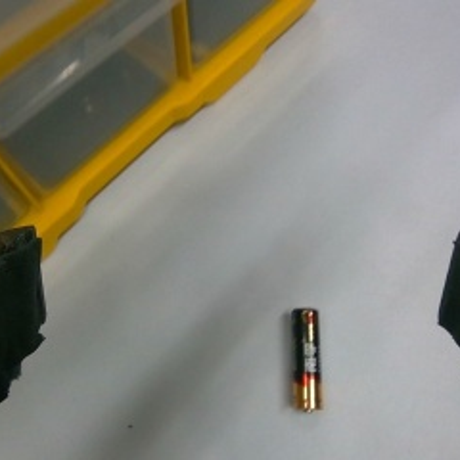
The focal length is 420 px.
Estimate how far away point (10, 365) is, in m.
0.08
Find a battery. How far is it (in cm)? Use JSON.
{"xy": [305, 359], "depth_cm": 20.4}
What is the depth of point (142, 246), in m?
0.24
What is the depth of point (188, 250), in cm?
24.3
